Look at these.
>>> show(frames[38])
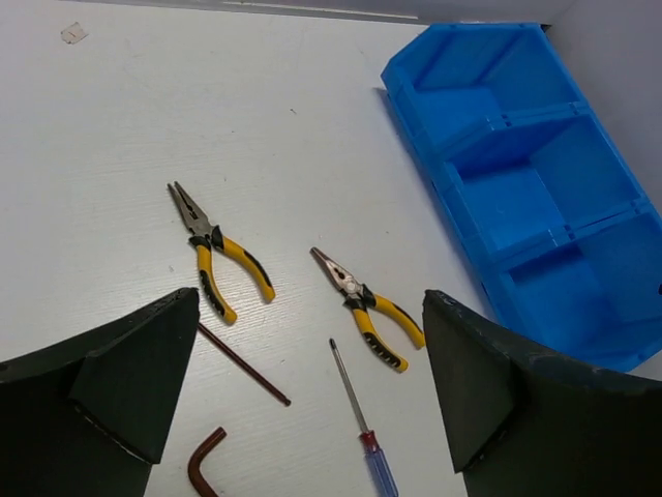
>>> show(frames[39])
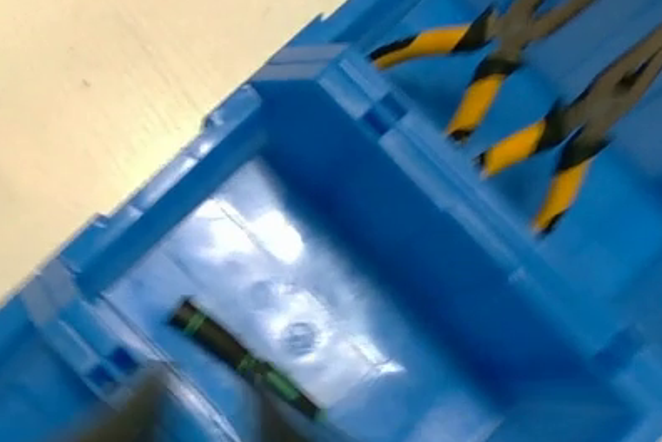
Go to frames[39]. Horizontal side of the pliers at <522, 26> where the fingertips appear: left
